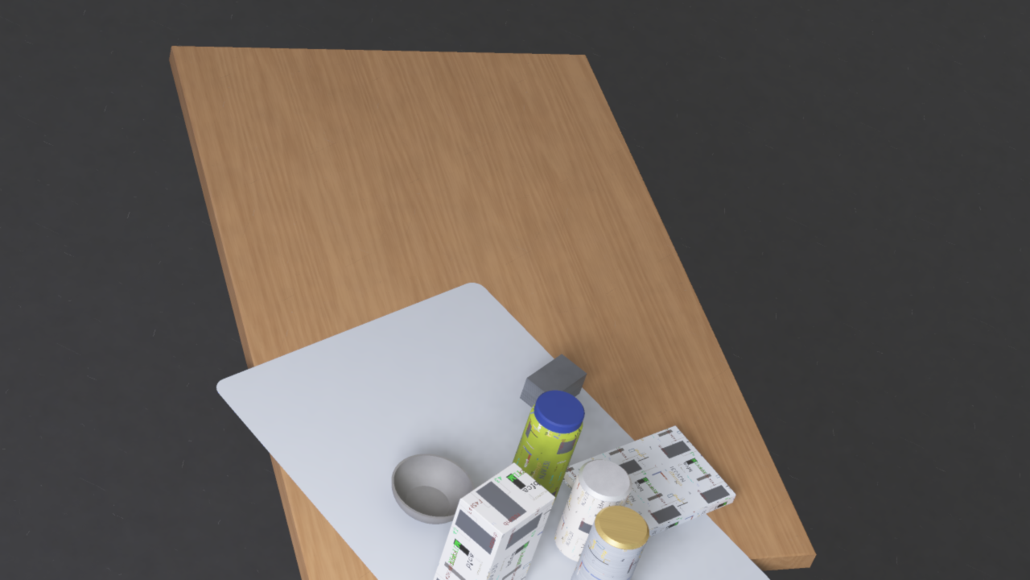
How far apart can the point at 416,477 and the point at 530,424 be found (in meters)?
0.163

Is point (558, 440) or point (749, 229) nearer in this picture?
point (558, 440)

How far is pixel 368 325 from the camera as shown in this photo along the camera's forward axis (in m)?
2.815

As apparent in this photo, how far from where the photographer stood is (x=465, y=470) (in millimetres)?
2617

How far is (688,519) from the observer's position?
2.692 m

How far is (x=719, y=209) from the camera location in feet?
15.320

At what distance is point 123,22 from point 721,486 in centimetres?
236.3

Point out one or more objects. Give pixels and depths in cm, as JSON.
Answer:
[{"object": "book", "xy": [665, 479], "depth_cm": 271.7}, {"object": "jar", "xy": [550, 438], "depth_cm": 255.7}]

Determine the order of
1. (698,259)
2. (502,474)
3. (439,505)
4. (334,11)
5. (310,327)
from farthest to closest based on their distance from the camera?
(334,11) > (698,259) > (310,327) > (439,505) > (502,474)

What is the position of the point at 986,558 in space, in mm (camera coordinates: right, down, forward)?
(897, 510, 4082)

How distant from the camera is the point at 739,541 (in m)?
2.691

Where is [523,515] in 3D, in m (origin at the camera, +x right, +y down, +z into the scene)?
(0.009, 0.254, 2.413)

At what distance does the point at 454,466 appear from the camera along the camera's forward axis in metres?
2.623

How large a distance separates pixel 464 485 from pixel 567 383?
233 millimetres

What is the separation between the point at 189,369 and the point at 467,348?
1.242 meters

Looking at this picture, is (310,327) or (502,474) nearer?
(502,474)

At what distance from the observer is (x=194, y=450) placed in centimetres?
380.4

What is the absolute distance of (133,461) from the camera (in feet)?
12.313
